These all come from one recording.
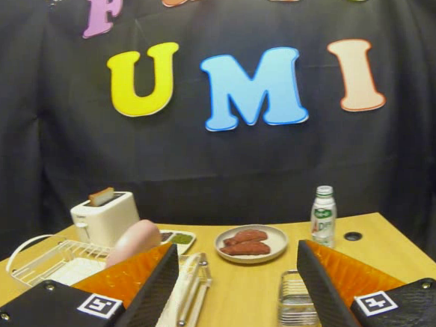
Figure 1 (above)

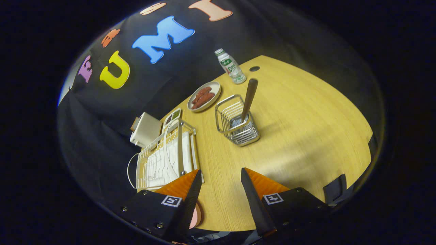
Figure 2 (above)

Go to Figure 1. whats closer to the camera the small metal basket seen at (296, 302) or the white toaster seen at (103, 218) The small metal basket is the nearer one.
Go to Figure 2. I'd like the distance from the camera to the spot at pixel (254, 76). It's about 419 millimeters away.
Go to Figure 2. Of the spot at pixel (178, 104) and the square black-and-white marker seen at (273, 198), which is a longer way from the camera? the spot at pixel (178, 104)
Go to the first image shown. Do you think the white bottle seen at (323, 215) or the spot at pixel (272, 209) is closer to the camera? The white bottle seen at (323, 215).
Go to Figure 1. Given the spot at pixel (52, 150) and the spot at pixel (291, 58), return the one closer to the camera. Looks like the spot at pixel (291, 58).
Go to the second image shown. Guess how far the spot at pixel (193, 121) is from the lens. Looks like 473 millimeters.
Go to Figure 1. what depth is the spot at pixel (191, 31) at Around 774 millimeters.
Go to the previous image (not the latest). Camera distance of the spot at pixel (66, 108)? Roughly 894 millimeters from the viewpoint.
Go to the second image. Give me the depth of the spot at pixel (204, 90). 542 millimeters, roughly.
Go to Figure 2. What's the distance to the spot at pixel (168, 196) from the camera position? Maybe 66 millimeters.
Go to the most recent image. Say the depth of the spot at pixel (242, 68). About 529 millimeters from the camera.
